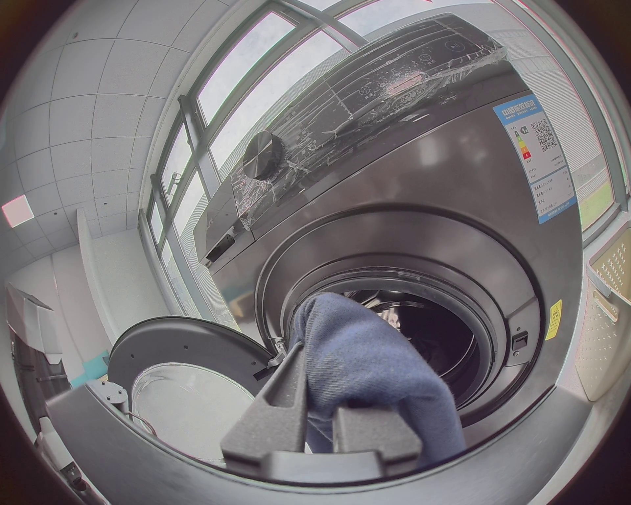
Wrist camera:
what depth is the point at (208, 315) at ~2.090 m.
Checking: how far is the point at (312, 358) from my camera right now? ~0.067 m.
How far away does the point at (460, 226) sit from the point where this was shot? ~0.121 m.
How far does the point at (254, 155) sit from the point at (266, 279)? ~0.176 m.
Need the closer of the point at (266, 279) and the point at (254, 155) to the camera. The point at (254, 155).
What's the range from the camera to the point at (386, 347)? ~0.062 m.
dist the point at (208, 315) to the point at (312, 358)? ~2.682 m.
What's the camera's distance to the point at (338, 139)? ~0.138 m.
